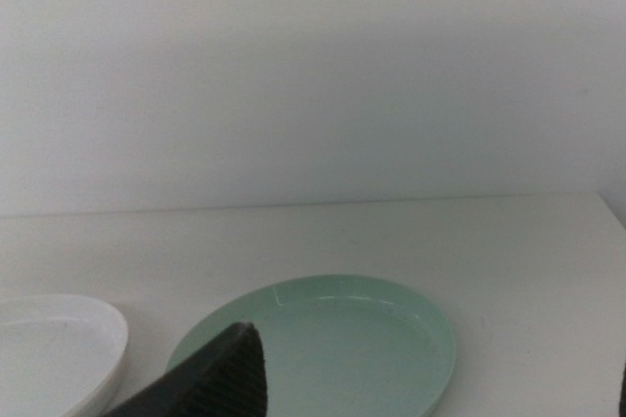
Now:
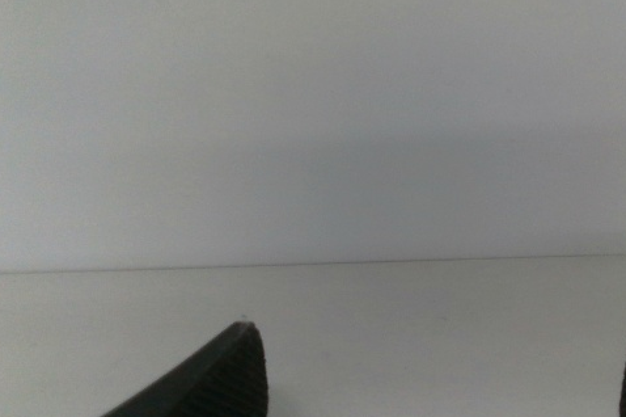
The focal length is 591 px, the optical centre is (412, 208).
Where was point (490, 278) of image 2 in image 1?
[411, 213]
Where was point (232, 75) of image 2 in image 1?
out of view
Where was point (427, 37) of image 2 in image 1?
out of view
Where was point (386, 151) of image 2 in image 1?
[298, 59]
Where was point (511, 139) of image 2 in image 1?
[429, 46]
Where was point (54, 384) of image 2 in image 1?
out of view
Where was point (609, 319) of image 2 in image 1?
[539, 236]
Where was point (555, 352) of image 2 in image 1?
[482, 261]
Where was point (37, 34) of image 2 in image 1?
out of view
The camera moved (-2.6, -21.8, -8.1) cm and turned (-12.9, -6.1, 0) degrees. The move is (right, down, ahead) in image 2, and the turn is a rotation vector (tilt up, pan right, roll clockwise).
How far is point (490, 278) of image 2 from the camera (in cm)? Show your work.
Match in image 1: (411, 213)
Lens distortion: small
Corrected for the turn = (411, 213) rotated by (12.9, 6.1, 0) degrees = (475, 77)
Disparity in y = 77 - 278 = -201 px
Pixels from centre = 77 - 208 = -131 px
Depth = (focal length × move down - pixels from centre × move ahead) / disparity = (591 × (-21.8) - (-131) × (-8.1)) / (-201) = (-12883.8 - 1061.1) / (-201) = -13944.9 / (-201) = 69.4 cm
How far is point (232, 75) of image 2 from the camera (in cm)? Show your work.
Match in image 1: out of view, so can't triangulate
Estimated depth ≈ 59.5 cm
